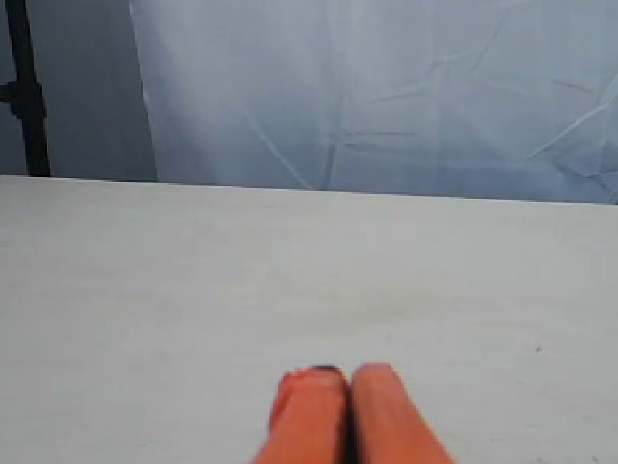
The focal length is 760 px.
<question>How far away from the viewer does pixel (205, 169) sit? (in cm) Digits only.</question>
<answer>79.5</answer>
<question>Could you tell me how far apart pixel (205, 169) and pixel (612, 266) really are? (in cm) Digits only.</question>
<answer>41.4</answer>
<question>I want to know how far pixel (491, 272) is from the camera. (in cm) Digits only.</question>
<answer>56.4</answer>
